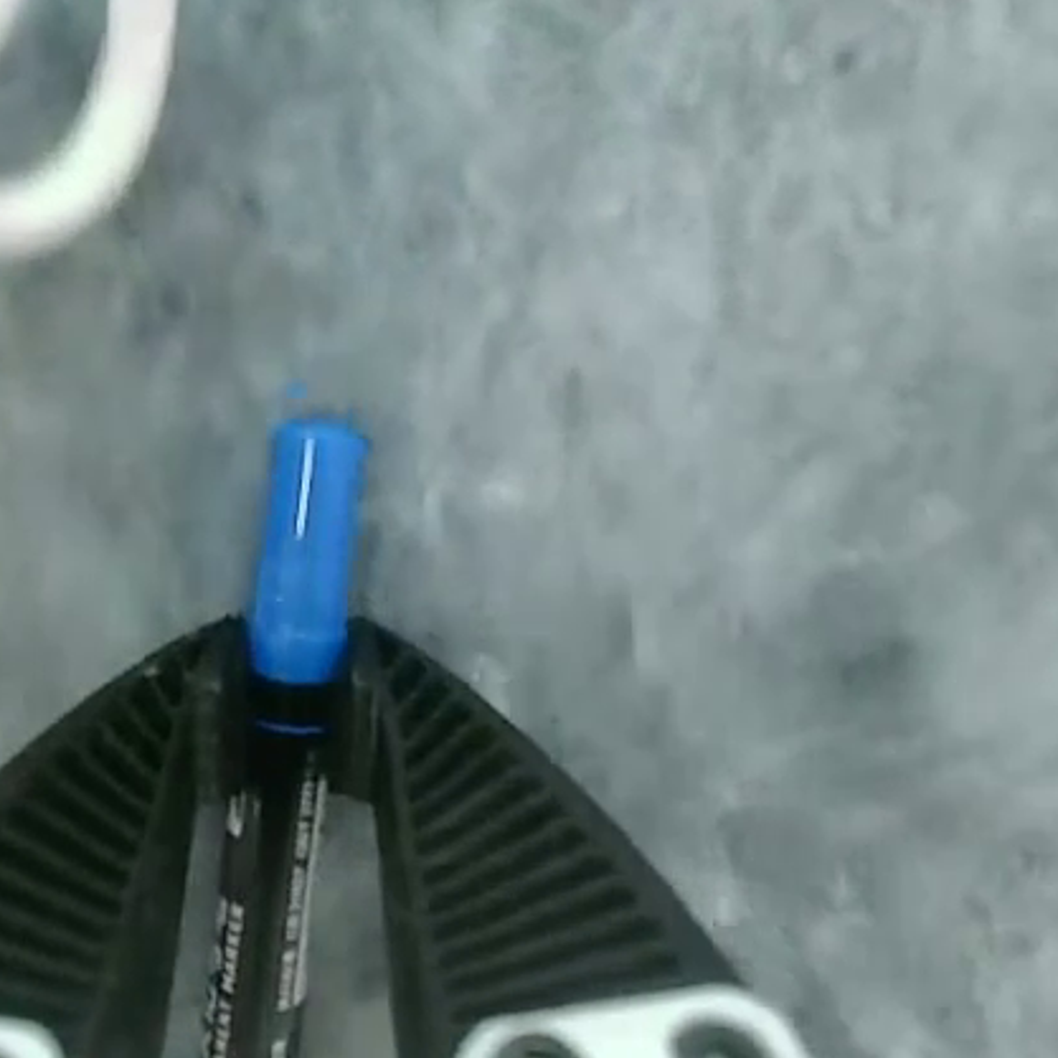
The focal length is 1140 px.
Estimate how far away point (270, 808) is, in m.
0.118
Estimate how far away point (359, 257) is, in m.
0.119
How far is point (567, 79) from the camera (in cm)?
11.7
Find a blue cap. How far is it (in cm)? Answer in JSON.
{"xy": [315, 468], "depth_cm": 11.9}
